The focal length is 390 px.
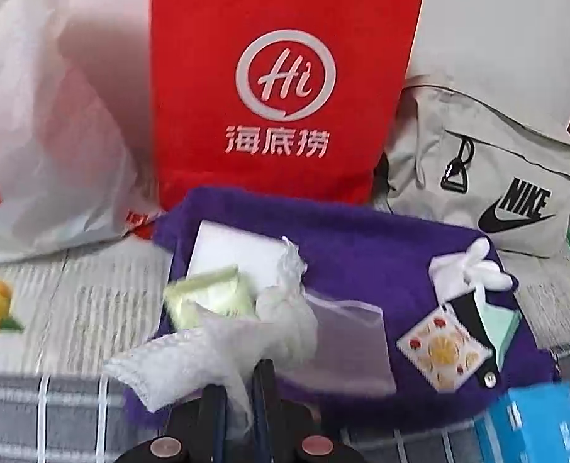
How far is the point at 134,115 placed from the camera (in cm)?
39.3

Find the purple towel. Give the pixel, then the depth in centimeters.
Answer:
(370,245), 40.0 centimeters

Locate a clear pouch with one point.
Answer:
(351, 346)

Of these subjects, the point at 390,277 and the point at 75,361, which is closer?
the point at 75,361

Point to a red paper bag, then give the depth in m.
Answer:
(275, 75), 0.311 m

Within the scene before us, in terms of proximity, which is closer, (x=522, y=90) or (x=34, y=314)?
(x=34, y=314)

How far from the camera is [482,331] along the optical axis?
312 millimetres

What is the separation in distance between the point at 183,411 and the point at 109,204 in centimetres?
27.9

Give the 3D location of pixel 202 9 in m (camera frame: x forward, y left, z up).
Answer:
(0.263, 0.059, 0.176)

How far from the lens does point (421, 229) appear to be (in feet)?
1.32

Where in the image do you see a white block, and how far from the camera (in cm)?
(231, 251), 28.9 cm

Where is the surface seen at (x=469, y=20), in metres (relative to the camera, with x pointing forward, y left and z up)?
(0.431, -0.259, 0.293)

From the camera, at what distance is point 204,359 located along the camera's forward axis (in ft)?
0.38

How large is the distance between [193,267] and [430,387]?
21.3 cm

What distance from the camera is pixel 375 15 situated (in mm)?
287

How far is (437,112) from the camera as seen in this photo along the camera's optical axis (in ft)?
1.29

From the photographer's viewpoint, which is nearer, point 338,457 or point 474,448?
point 338,457

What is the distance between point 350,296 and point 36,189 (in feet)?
0.91

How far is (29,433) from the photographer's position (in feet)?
0.61

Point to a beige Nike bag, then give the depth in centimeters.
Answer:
[483, 176], 40.0 centimeters

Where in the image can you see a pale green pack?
(209,299)

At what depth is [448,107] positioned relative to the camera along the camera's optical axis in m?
0.39

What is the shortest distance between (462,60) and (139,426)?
571 millimetres
